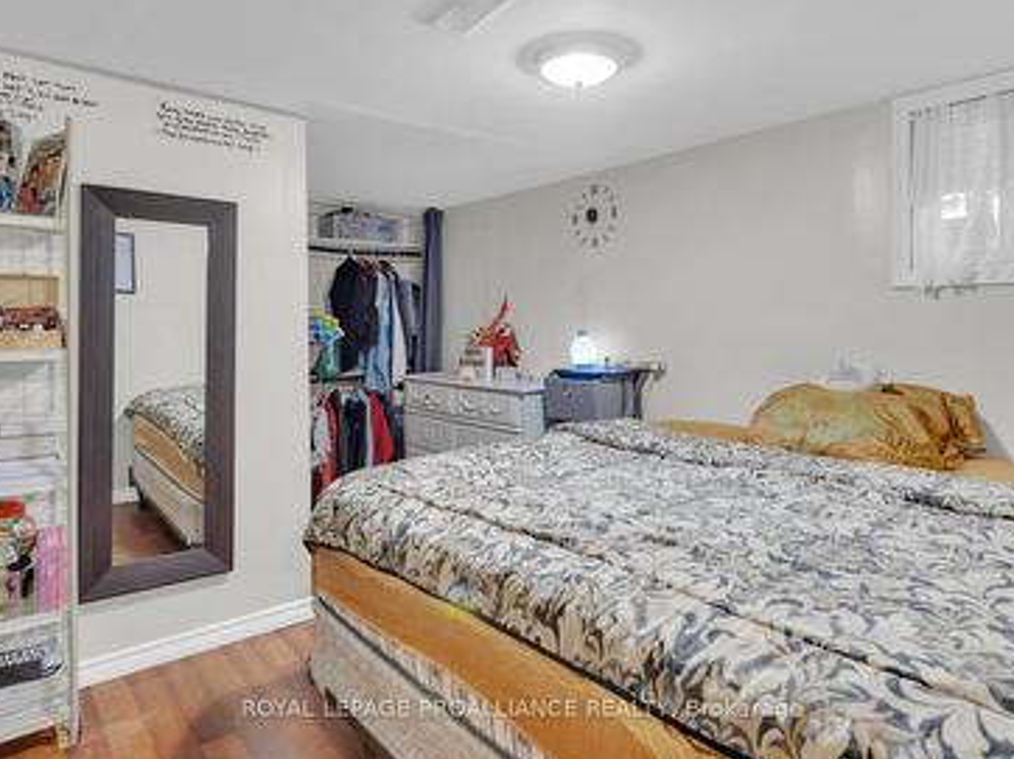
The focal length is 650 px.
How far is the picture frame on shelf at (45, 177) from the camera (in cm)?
204.9
